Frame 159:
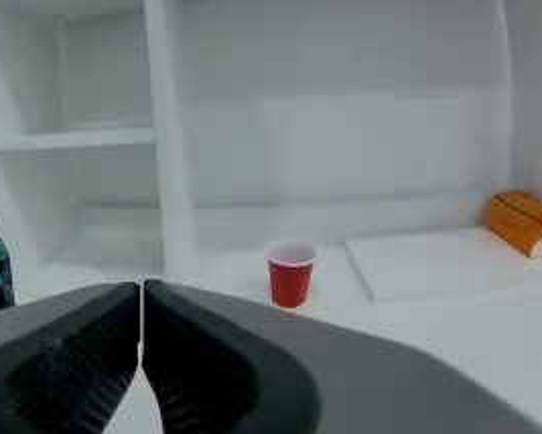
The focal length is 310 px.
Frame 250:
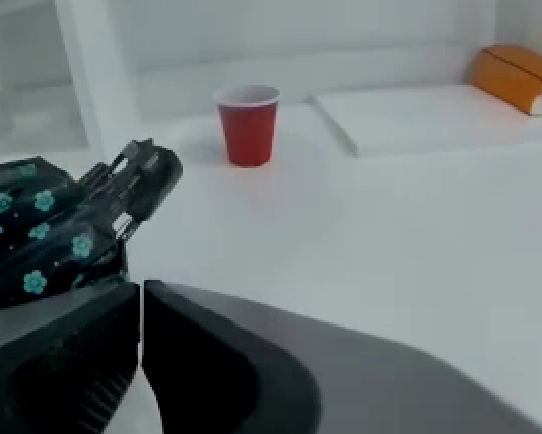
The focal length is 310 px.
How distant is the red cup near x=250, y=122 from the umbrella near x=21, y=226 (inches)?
10.3 inches

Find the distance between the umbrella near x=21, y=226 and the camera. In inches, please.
3.3 inches

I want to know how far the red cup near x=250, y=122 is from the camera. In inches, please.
12.4 inches

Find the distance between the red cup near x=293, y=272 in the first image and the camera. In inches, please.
17.8 inches

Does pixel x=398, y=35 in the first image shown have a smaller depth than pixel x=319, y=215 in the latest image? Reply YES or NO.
NO

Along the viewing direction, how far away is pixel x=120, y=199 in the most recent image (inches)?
4.4 inches

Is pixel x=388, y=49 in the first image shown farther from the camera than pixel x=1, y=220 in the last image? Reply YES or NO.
YES

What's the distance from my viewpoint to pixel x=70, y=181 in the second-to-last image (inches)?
22.4 inches

